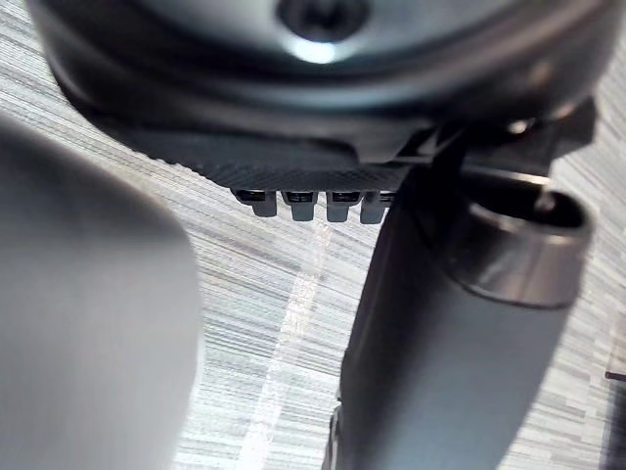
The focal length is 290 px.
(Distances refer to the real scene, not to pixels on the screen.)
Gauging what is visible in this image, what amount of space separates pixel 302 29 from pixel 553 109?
1.41 inches

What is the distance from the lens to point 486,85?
40 millimetres

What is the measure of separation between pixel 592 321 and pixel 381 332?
1.268 meters

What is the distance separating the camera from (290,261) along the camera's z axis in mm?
541

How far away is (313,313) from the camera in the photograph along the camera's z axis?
0.560 m

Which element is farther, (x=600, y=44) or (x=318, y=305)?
(x=318, y=305)

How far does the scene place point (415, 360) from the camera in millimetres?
49

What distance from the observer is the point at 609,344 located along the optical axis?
100.1 centimetres

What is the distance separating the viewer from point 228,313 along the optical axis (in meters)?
0.491

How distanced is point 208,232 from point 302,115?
1.548ft

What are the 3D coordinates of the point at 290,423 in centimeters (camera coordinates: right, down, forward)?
(-6.5, 32.0, 54.0)

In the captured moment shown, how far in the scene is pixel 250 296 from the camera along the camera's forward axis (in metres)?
0.509

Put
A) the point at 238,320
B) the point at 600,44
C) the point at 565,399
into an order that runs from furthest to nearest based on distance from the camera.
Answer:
the point at 565,399, the point at 238,320, the point at 600,44

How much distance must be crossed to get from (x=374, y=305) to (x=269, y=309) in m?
0.491

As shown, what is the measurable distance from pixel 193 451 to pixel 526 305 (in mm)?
578

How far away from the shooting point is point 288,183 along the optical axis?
72mm

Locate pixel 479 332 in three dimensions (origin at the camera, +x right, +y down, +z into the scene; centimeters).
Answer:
(2.3, 1.2, 4.4)

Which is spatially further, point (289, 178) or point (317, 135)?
point (289, 178)

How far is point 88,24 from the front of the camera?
3.7 cm

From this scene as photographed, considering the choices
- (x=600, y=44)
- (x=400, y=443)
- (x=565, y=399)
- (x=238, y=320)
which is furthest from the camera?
(x=565, y=399)

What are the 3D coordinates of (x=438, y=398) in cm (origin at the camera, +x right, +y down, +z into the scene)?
(2.0, 2.6, 5.1)

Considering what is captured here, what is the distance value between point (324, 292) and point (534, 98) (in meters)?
0.541

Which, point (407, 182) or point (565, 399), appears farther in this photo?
point (565, 399)
